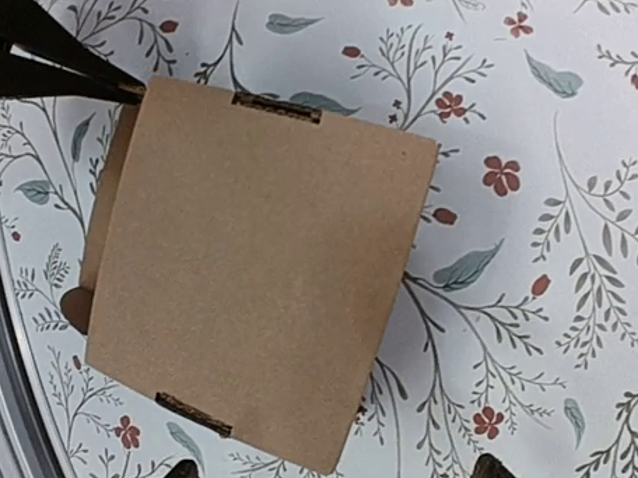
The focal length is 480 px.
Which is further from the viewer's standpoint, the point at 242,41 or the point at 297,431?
the point at 242,41

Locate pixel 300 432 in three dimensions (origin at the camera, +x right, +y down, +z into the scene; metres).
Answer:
(-0.006, 0.062, 0.144)

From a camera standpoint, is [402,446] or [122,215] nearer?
[122,215]

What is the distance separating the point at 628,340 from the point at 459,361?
7.5 centimetres

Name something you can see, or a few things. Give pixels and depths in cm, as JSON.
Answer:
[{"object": "box", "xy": [258, 269], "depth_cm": 14.6}]

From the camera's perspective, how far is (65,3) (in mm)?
247

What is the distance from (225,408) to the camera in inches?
5.89

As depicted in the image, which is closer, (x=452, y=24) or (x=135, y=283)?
(x=135, y=283)

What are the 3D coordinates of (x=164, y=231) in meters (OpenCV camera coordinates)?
(-0.052, -0.003, 0.154)

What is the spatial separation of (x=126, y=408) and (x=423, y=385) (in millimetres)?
156

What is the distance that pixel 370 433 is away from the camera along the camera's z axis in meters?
0.20

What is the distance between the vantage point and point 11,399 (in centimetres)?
26.4

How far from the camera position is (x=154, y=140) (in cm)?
15.5

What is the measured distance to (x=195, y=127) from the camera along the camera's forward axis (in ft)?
0.49

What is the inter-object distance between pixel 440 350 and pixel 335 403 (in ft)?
0.22

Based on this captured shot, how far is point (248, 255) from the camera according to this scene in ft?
0.48

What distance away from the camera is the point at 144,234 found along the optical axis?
156 millimetres

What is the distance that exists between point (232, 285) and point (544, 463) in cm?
15.5
